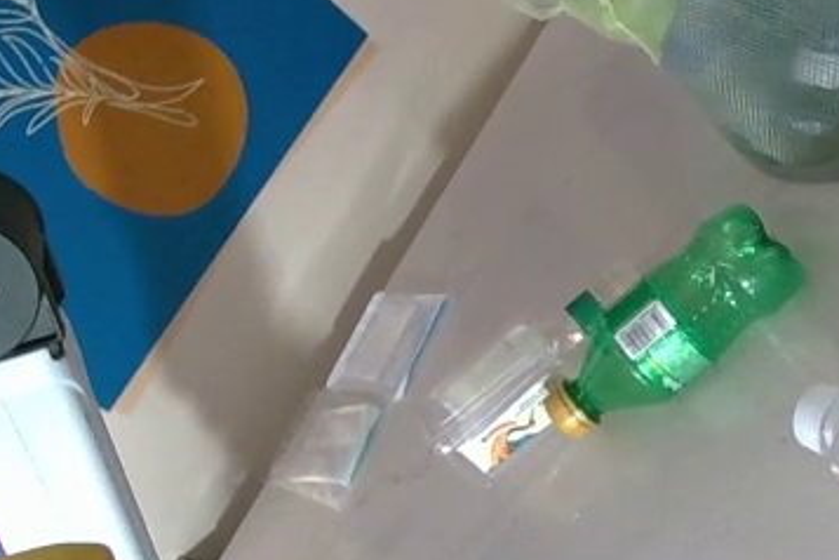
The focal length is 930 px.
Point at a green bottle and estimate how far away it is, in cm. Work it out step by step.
Position in the image: (670, 328)
Edge pixels: (550, 390), (788, 251)
Span in pixels = √((788 − 550)² + (390 − 251)²) = 276 px
True span ≈ 15.3 cm
Depth = focal length × true span ÷ span in pixels = 930 × 15.3 ÷ 276 = 51.6 cm
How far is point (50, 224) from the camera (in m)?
0.730
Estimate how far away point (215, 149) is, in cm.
80.6
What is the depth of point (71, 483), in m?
0.410
